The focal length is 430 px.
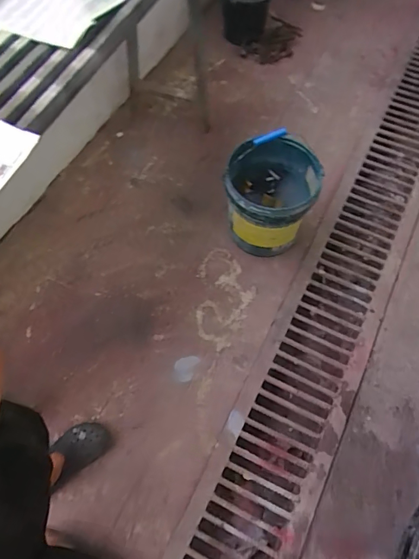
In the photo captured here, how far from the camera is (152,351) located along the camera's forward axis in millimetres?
1402

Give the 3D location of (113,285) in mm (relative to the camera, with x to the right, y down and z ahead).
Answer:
(-350, 21, 1545)

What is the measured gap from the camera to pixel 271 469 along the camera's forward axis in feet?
4.137

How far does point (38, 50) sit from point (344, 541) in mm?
1549

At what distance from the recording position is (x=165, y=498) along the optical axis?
1.203 meters

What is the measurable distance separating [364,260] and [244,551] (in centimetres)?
105.6

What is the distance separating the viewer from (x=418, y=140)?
1862mm

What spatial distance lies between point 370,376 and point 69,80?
123.1 cm

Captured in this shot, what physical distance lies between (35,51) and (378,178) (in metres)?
1.352

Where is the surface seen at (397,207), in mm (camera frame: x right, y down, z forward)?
(763, -293, 1732)

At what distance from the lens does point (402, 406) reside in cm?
135.0

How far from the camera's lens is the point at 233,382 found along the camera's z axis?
1363mm

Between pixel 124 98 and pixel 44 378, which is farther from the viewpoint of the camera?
pixel 124 98

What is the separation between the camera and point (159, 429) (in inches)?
50.82

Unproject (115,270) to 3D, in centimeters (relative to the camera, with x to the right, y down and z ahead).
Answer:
(-35.1, -3.3, 158.5)

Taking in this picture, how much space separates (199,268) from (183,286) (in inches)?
3.69

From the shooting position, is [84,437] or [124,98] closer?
[84,437]

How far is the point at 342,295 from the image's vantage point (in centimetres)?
153.4

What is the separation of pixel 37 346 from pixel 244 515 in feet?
2.759

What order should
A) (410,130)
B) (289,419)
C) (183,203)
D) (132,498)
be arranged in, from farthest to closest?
(410,130), (183,203), (289,419), (132,498)

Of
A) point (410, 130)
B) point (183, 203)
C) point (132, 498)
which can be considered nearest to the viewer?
point (132, 498)

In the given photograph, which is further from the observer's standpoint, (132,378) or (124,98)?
(124,98)

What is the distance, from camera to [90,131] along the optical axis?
5.936 feet
